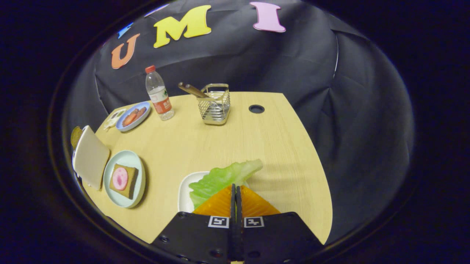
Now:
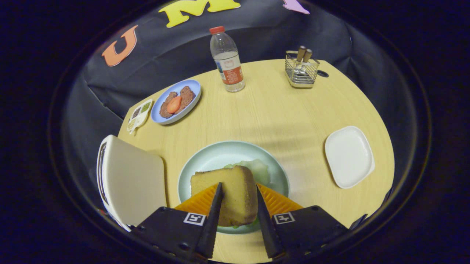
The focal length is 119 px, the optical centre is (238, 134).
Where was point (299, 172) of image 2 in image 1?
[154, 190]
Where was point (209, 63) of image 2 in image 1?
[176, 88]
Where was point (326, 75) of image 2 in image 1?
[261, 111]
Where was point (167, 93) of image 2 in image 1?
[134, 108]
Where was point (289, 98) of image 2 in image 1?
[190, 132]
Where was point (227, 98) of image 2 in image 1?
[157, 124]
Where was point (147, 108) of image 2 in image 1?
[120, 115]
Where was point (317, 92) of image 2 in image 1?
[225, 130]
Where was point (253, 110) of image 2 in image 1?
[160, 138]
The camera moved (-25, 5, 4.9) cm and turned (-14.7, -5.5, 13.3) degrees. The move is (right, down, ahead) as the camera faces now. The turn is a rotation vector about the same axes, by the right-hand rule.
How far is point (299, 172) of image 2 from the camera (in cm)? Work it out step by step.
Match in image 1: (154, 190)
Lens distortion: too large to triangulate
Estimated depth ≈ 18.9 cm
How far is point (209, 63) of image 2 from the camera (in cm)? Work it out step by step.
Match in image 1: (176, 88)
Lens distortion: too large to triangulate
Estimated depth ≈ 49.1 cm
